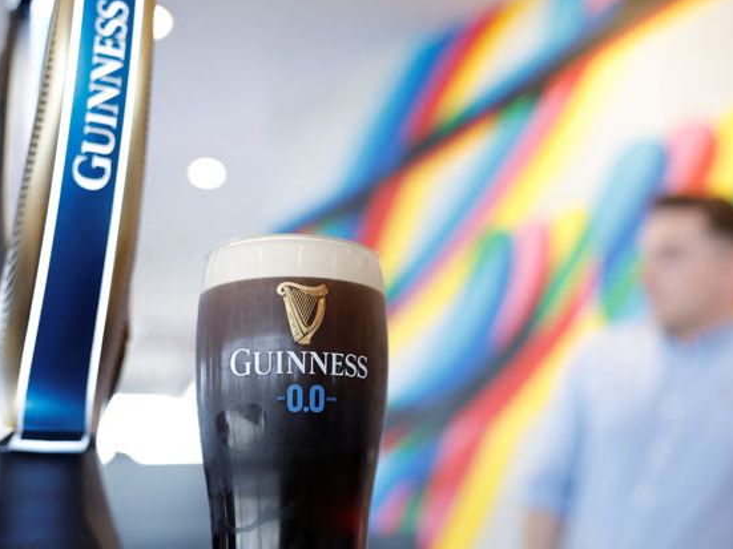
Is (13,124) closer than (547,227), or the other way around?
(13,124)

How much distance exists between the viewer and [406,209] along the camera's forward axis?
3.95 meters

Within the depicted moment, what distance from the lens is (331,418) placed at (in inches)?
20.5

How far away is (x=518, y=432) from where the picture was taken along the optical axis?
3243 millimetres

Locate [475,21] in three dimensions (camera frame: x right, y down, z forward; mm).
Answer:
(449, -1039, 3849)

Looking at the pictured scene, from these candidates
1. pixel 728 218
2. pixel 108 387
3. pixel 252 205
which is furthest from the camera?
pixel 252 205

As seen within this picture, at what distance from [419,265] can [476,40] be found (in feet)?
3.11

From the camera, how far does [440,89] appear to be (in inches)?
155

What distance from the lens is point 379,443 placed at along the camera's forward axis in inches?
22.5

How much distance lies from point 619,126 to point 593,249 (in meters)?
0.43

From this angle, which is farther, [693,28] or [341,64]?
[341,64]

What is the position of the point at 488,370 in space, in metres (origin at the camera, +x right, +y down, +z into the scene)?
(0.45, 0.35, 3.42)

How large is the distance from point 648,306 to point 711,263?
0.79 ft

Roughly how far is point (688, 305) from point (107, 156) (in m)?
2.37

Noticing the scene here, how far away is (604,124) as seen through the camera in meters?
3.20

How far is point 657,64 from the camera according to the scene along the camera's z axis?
306 centimetres

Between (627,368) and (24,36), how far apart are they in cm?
244

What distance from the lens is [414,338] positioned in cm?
375

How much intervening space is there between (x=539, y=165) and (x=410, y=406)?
1.07 metres

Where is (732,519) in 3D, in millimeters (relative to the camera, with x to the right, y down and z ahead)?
(1002, 671, 2509)

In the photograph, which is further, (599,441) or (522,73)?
(522,73)

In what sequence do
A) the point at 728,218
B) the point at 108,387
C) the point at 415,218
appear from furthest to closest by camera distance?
the point at 415,218 > the point at 728,218 > the point at 108,387

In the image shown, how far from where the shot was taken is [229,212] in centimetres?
465
